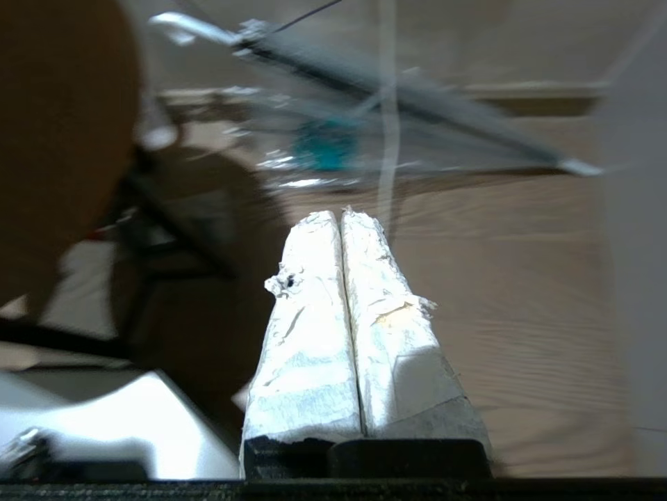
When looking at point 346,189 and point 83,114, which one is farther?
point 346,189

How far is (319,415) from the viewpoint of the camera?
0.073 m

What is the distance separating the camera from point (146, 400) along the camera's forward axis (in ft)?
1.527

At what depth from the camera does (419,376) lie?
0.079m

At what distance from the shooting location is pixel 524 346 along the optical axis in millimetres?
709

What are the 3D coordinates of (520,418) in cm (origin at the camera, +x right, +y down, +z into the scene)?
(27.6, 24.9, 68.3)

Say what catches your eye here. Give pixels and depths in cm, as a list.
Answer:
- wooden floor (533,293): 73.0 cm

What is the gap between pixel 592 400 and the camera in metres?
0.685

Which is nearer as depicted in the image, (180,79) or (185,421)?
(185,421)

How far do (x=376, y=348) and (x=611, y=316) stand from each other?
762 millimetres

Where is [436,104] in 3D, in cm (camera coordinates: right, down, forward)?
(15.0, -21.6, 67.8)

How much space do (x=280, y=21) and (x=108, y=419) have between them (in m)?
0.552

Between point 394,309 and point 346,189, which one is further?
point 346,189

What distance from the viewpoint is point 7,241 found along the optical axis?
263mm

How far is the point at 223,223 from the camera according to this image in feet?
2.565

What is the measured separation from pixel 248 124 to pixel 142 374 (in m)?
0.521

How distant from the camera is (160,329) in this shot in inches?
29.35

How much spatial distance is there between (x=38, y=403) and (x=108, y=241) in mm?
387
